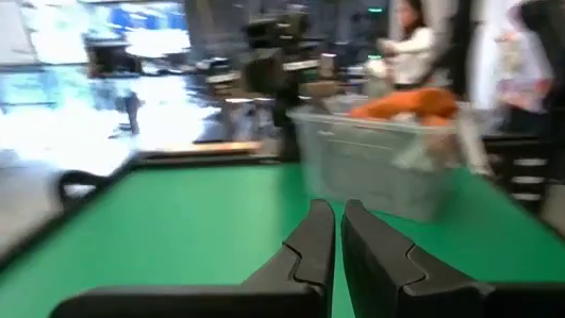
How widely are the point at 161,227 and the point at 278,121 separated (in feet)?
1.062

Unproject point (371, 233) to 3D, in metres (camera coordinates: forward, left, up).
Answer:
(0.079, -0.021, -0.017)

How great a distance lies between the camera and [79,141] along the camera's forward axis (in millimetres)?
4141

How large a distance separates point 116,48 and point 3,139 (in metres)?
1.586

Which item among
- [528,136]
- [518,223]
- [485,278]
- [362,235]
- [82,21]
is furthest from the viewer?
[82,21]

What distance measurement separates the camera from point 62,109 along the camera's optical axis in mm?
4307

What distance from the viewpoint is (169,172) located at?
0.756 m

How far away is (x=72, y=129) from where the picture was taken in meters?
4.358

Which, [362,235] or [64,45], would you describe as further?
[64,45]

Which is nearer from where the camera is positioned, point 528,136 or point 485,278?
point 485,278

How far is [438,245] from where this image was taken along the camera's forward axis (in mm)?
428

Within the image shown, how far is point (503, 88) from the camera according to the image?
9.315 feet

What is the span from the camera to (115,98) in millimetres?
4301

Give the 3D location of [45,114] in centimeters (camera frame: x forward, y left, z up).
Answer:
(429.3, 284.5, 53.8)

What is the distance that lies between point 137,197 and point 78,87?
4327mm

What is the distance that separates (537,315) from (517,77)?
3.310 metres

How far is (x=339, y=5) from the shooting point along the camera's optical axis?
4210 millimetres

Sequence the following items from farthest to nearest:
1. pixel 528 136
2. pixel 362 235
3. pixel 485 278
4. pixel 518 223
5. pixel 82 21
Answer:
pixel 82 21 > pixel 528 136 > pixel 518 223 > pixel 485 278 > pixel 362 235

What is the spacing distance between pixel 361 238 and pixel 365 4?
15.354 feet

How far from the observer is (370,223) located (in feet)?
0.279

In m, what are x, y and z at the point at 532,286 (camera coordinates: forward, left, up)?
(0.035, -0.027, -0.014)

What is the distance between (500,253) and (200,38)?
4397 millimetres

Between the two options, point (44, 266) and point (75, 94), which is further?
point (75, 94)
